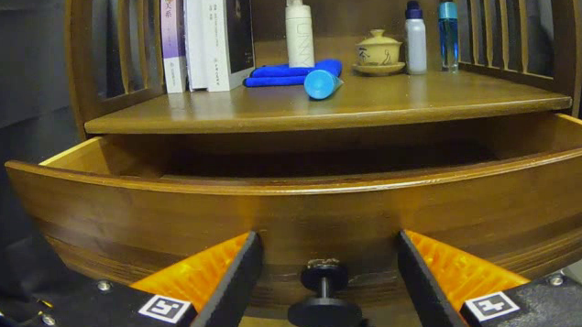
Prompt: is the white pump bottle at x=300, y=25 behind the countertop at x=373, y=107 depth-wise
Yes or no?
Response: Yes

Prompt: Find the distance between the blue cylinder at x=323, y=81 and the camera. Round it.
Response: 30 centimetres

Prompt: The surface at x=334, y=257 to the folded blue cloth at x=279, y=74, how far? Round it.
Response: 35 centimetres

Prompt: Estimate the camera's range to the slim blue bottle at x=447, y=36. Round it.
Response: 42 centimetres

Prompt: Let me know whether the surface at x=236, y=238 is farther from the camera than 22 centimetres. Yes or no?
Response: No

